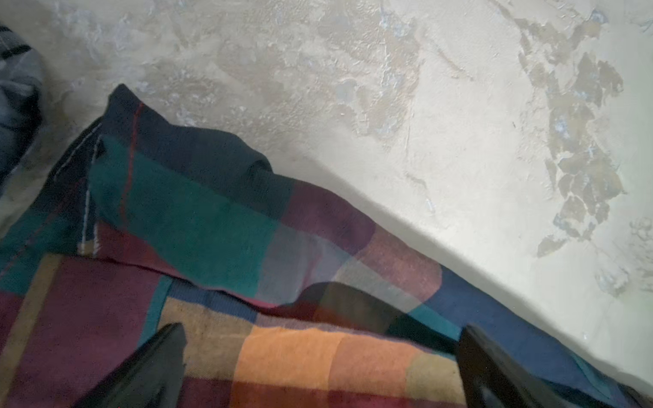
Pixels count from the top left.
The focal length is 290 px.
- Quick one: depth of the surface at [478, 402] in centimetres? Just the number.
= 9.5
- Quick one: depth of the surface at [343, 189] in centimetres? Just the number.
= 17.2
- Quick one: depth of the surface at [480, 177] in centimetres? Just the number.
= 20.6
- Quick one: depth of the surface at [207, 94] in centimetres? Just the number.
= 14.3
- Quick one: depth of the surface at [571, 125] in centimetres? Just the number.
= 23.6
- Quick one: depth of the surface at [497, 25] in centimetres? Just the number.
= 20.3
- How far does the surface at [99, 48] lie from the point of view of this shot in centimetres? Just the number.
= 12.5
- How far off is the surface at [99, 48] from the surface at [480, 177] in centimetres? Just the number.
= 23.5
